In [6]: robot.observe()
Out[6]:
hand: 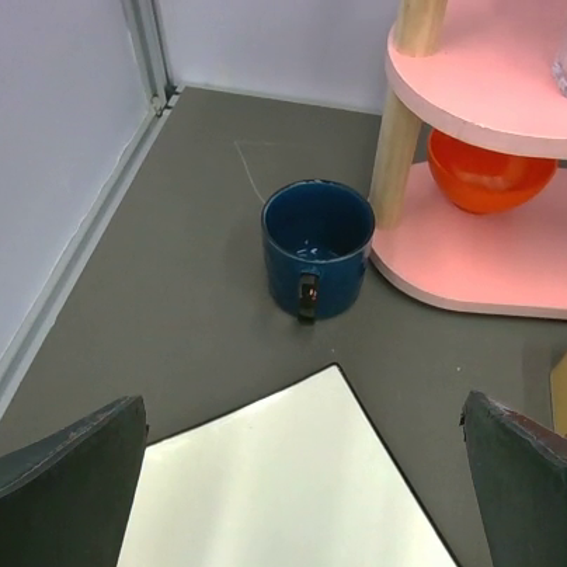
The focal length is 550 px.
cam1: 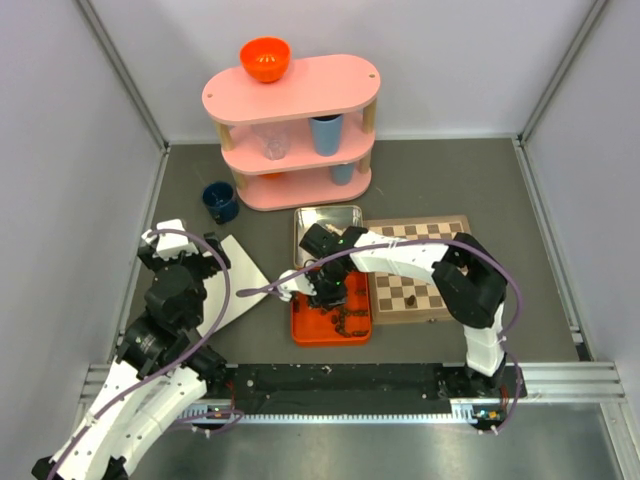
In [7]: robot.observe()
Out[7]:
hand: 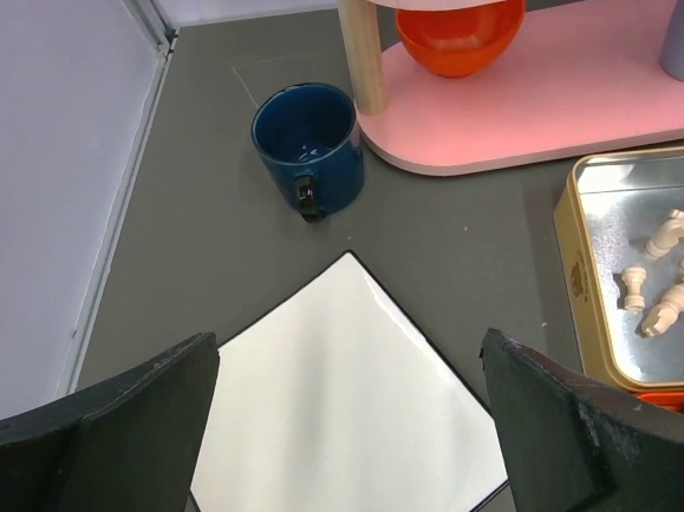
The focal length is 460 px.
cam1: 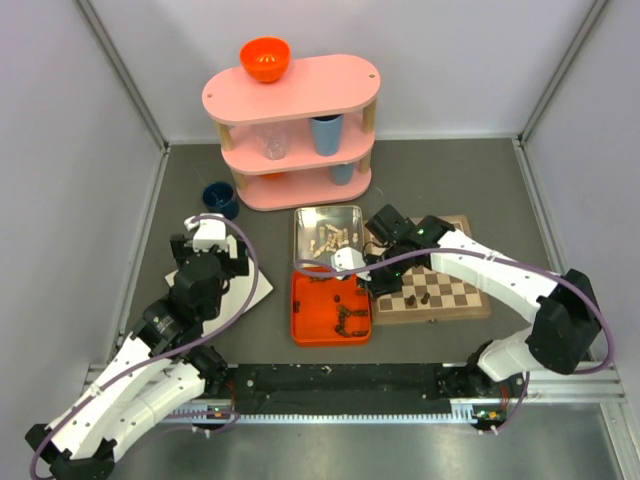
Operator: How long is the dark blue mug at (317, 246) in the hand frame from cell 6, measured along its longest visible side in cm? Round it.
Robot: It's about 11 centimetres long.
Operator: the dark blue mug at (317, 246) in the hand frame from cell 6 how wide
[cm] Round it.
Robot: I'd say 8 centimetres.
